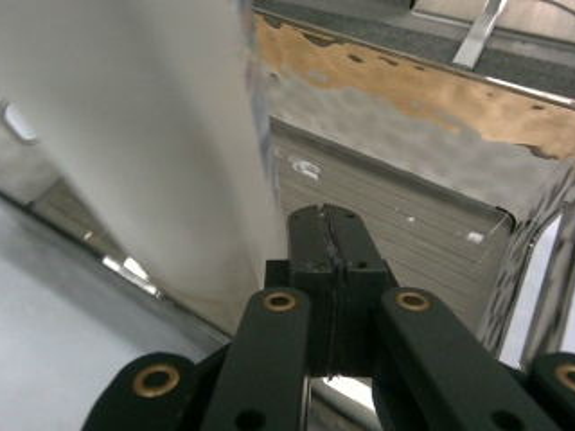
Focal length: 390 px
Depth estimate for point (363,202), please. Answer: 0.228 m or so.
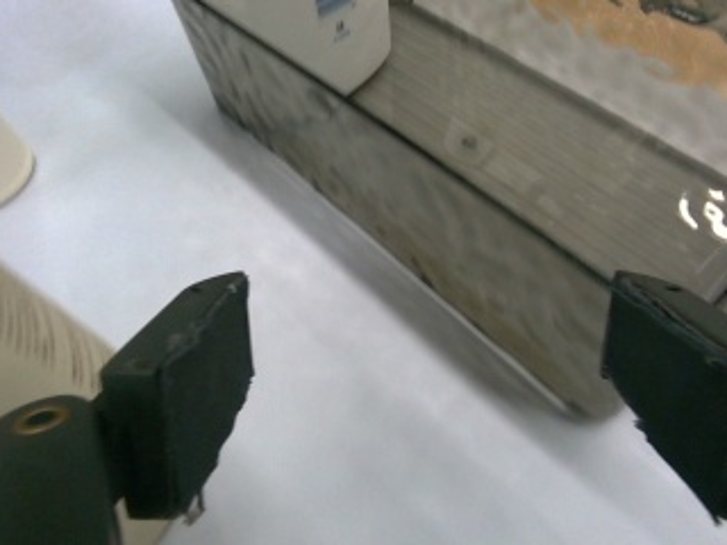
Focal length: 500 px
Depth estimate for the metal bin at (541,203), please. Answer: 0.231 m or so.
